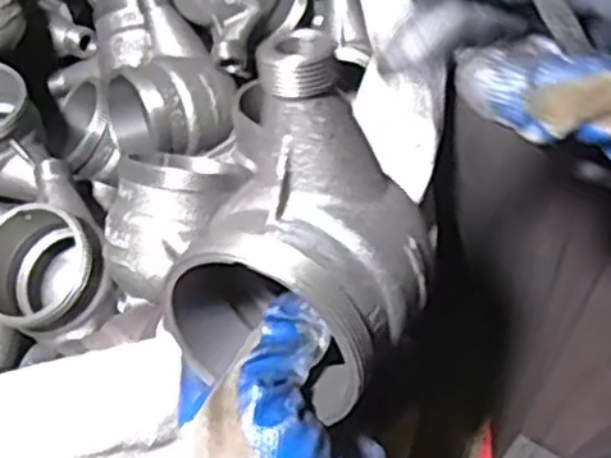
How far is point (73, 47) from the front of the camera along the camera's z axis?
69.9cm

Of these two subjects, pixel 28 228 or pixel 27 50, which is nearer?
pixel 28 228

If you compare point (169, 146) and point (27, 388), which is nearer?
point (27, 388)

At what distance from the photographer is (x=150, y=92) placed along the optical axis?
22.15 inches

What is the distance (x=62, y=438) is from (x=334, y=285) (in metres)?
0.186

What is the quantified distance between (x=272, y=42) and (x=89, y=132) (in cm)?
40.0

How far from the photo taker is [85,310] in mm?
527

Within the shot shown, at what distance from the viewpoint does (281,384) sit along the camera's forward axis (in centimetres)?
28.9

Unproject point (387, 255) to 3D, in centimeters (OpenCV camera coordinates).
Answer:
(2.8, 0.9, 27.9)

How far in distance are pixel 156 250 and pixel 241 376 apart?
7.26 inches

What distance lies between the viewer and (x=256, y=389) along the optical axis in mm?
280

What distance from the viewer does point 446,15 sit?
0.884 feet

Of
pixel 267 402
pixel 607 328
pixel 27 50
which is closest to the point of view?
pixel 267 402

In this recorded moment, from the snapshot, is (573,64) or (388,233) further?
(388,233)

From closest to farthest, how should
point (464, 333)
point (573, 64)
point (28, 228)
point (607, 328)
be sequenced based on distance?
point (573, 64), point (607, 328), point (28, 228), point (464, 333)

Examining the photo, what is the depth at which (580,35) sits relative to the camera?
254 millimetres

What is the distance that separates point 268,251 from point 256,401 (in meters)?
0.054

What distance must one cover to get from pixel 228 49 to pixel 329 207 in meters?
0.321

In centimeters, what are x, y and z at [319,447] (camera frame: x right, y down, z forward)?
(0.5, 7.4, 27.9)

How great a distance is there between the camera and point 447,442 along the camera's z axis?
0.518 meters

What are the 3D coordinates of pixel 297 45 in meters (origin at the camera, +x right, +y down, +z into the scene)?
(-0.002, -0.060, 0.270)

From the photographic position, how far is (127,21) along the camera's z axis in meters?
0.674

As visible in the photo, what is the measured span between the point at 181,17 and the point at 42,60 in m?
0.179
